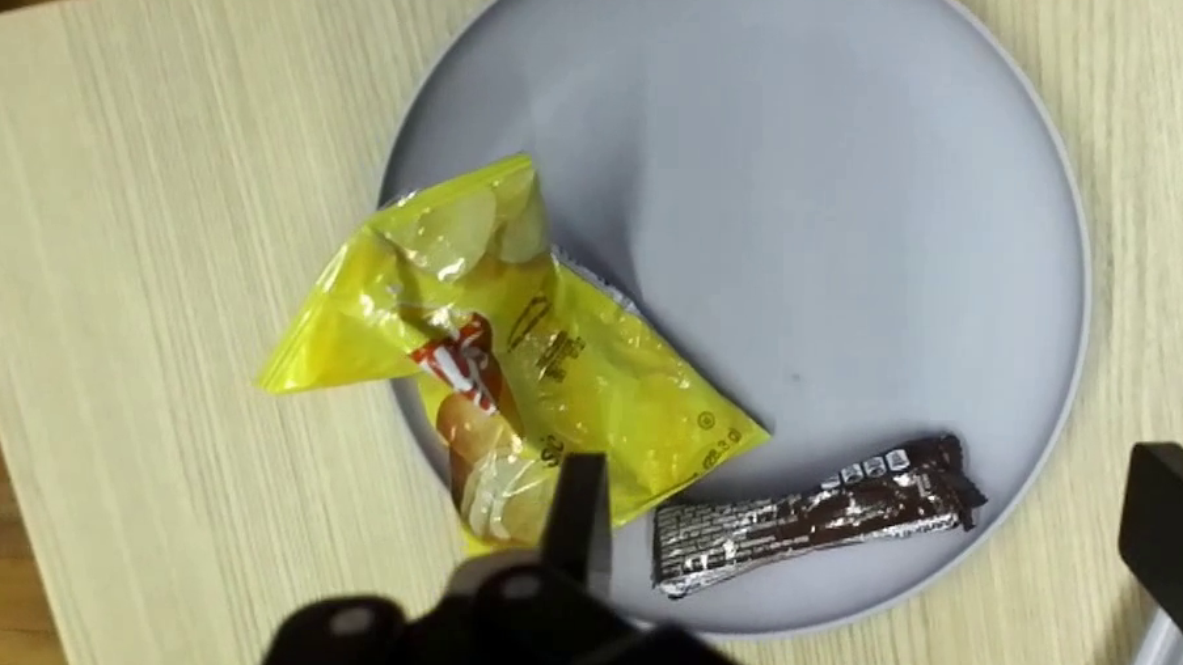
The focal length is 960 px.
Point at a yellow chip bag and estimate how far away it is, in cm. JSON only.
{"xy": [536, 363], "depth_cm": 34.1}
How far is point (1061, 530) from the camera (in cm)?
36.0
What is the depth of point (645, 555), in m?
0.386
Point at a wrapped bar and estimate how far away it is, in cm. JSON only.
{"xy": [818, 512], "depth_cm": 36.7}
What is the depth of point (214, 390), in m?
0.425
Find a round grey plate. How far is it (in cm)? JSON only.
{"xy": [810, 217], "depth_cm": 35.1}
